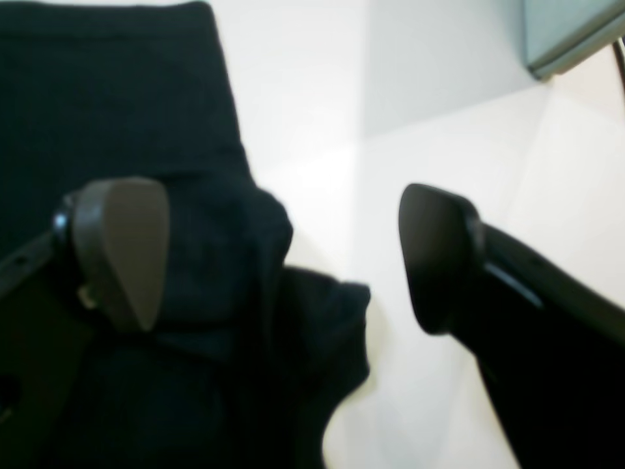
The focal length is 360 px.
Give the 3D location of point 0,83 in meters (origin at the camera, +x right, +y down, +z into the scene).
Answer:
(-0.156, -0.075, 0.164)

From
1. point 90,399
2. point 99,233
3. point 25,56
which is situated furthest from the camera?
point 25,56

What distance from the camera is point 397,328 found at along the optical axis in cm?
21.3

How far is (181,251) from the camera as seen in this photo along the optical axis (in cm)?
14.7

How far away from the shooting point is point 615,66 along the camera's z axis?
0.328 metres

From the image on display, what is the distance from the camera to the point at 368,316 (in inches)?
8.20

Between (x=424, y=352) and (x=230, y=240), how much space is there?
13.7 centimetres

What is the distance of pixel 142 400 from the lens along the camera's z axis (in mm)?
146

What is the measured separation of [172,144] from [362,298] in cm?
13.3

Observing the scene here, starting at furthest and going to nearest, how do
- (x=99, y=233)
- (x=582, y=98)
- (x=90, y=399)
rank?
(x=582, y=98) → (x=90, y=399) → (x=99, y=233)

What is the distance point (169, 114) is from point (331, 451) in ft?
0.652

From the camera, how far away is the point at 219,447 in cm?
16.3

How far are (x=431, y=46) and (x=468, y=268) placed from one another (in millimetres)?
244

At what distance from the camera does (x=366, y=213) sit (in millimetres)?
221

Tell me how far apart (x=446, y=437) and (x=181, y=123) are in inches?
9.11

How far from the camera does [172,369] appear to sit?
0.492ft

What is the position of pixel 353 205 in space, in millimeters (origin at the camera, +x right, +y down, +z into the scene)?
(24, -17, 219)

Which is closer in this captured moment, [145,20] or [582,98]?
[145,20]

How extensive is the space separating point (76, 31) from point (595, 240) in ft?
1.200

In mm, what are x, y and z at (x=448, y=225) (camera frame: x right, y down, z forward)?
(29, -2, 79)

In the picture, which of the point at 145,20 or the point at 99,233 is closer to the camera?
the point at 99,233

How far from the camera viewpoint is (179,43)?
0.198m

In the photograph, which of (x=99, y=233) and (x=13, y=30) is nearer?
(x=99, y=233)
